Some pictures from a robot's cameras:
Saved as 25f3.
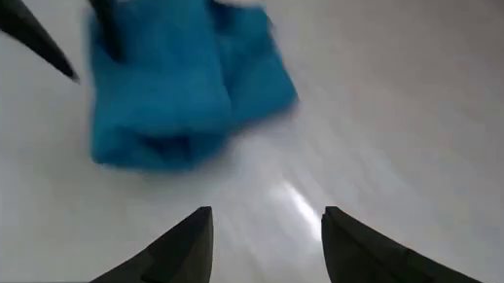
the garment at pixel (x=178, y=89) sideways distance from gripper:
left: 53 millimetres
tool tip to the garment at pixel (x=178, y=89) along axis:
138 millimetres
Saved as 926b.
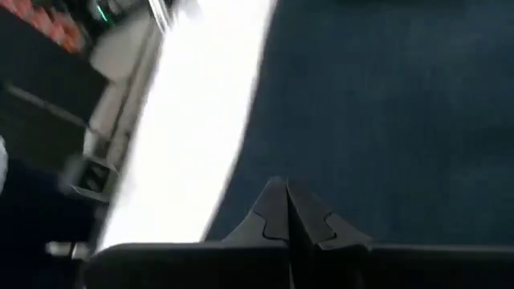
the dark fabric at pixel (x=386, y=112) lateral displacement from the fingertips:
right: 93 millimetres
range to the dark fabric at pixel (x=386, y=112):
210 millimetres
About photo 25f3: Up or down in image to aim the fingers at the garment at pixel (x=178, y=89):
up
